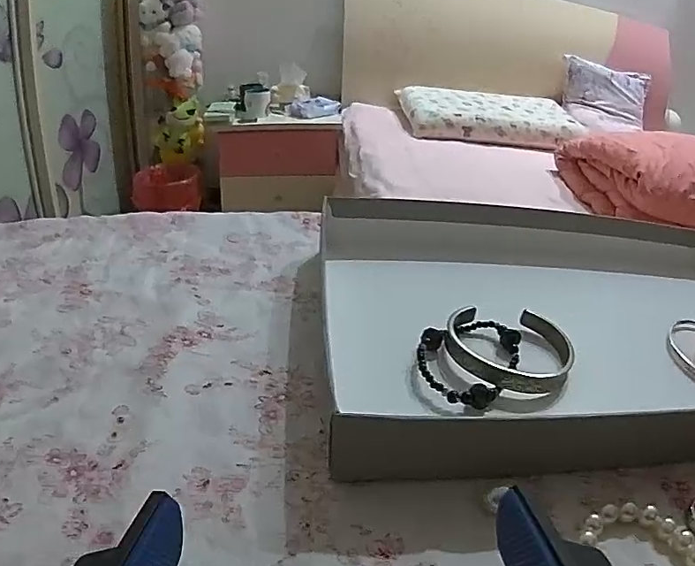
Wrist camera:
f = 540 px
In camera coordinates, pixel (542, 340) has a depth of 281 millimeters.
Comparing how far pixel (507, 140) and pixel (291, 475) are from the camera, the farther is pixel (507, 140).
Along the optical axis, pixel (388, 71) is offset behind pixel (564, 161) by 522 millimeters.
